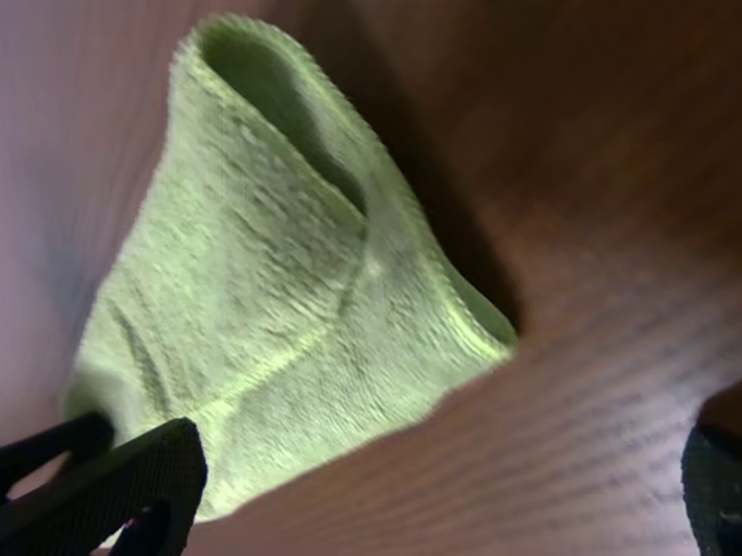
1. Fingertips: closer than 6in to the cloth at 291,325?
Yes
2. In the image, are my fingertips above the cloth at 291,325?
No
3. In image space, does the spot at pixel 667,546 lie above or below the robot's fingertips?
Below
